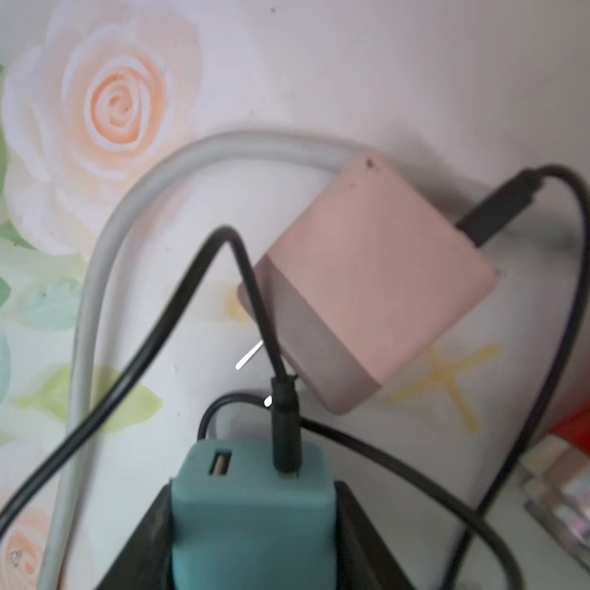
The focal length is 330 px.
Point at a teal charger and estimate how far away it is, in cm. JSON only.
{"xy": [234, 488], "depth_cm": 7.6}
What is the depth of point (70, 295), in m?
0.129
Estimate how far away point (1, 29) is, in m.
0.137
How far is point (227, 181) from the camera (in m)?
0.110
